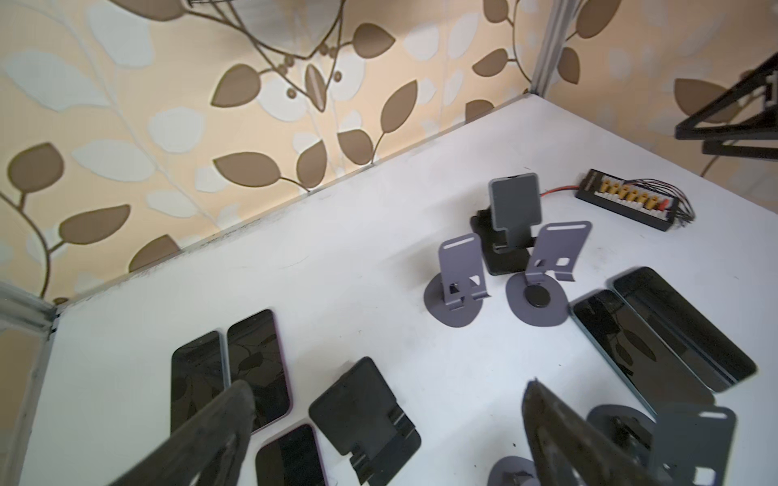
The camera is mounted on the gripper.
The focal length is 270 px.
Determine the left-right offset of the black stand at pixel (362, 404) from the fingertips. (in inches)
1.0 in to the left
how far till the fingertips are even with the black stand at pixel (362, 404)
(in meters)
0.101 m
